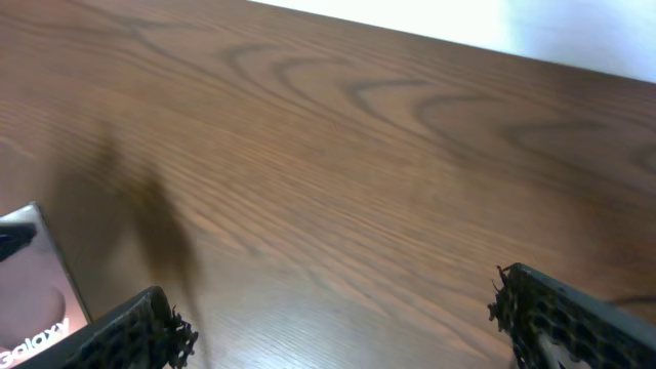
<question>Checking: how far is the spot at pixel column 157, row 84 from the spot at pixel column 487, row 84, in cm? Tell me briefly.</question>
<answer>I'd say 46.8 cm.</answer>
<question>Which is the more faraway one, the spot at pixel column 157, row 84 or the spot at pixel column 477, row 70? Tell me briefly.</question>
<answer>I think the spot at pixel column 157, row 84.</answer>
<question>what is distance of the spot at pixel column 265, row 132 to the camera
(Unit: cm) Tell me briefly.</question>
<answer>44.9 cm from the camera.</answer>
